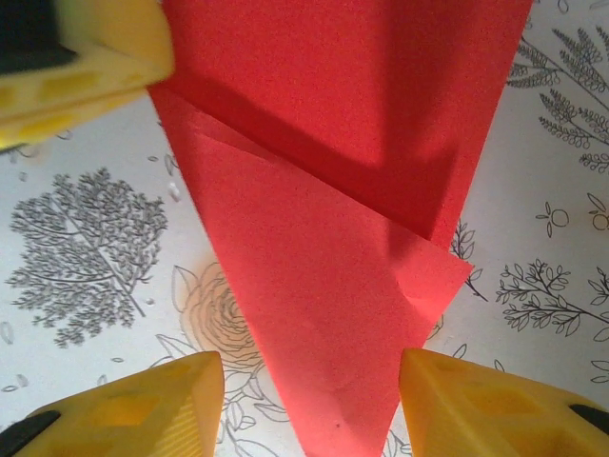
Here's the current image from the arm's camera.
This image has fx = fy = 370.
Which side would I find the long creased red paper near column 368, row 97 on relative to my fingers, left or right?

right

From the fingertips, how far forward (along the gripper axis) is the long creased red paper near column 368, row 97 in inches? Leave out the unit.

2.1

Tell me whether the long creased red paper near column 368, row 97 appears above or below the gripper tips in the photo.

above

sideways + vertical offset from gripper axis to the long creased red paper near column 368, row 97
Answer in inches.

right 0.7; up 2.3

